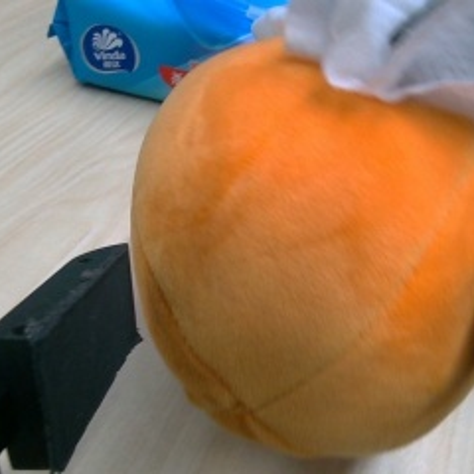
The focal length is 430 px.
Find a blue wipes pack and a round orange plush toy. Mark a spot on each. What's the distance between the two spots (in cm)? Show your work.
Blue wipes pack: at (135, 42), depth: about 24.1 cm
Round orange plush toy: at (324, 220), depth: about 8.3 cm
Gap across the image: about 13.8 cm
Depth gap = 24.1 - 8.3 = 15.8 cm
Total distance = sqrt(gap across the image^2 + depth gap^2) = sqrt(13.8^2 + 15.8^2) = 21.0 cm
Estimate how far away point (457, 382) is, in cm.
8.7
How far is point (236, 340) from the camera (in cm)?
8.8
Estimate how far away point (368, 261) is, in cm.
8.3
